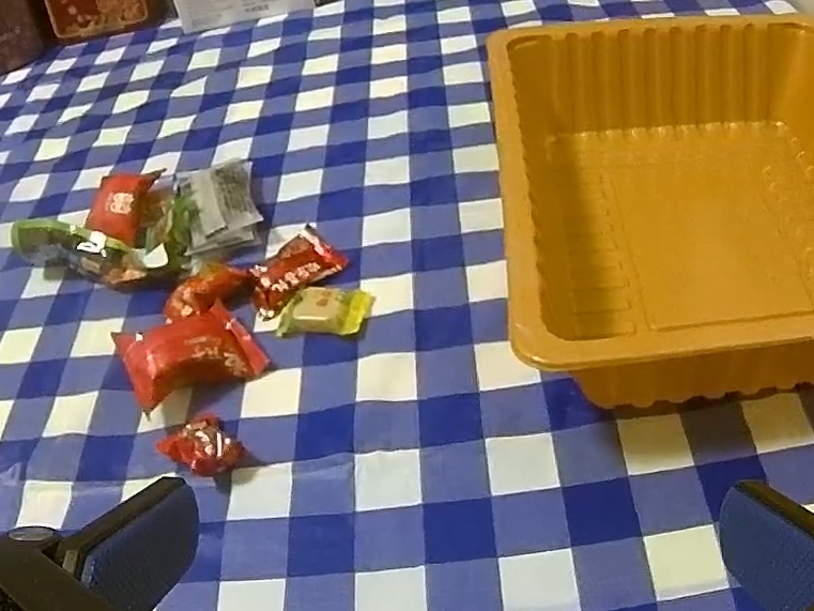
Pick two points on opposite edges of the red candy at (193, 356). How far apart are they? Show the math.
True size ≈ 3.3 cm
Endpoints: (180, 318), (202, 383)
Apparent size = √((202 − 180)² + (383 − 318)²) = 69 px
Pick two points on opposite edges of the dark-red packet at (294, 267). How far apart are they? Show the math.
True size ≈ 4.9 cm
Endpoints: (253, 296), (328, 245)
Apparent size = √((328 − 253)² + (296 − 245)²) = 91 px
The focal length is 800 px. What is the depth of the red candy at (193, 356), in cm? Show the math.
Distance = focal length × true size / apparent size = 800 × 3.3 / 69 = 38.3 cm
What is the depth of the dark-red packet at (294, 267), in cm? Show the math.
Distance = focal length × true size / apparent size = 800 × 4.9 / 91 = 43.1 cm
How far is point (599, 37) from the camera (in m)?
0.470
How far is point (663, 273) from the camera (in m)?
0.398
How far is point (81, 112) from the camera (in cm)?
62.4
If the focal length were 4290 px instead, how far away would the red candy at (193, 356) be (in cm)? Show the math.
Distance = focal length × true size / apparent size = 4290 × 3.3 / 69 = 205.2 cm
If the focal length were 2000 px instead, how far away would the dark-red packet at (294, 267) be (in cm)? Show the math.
Distance = focal length × true size / apparent size = 2000 × 4.9 / 91 = 107.7 cm
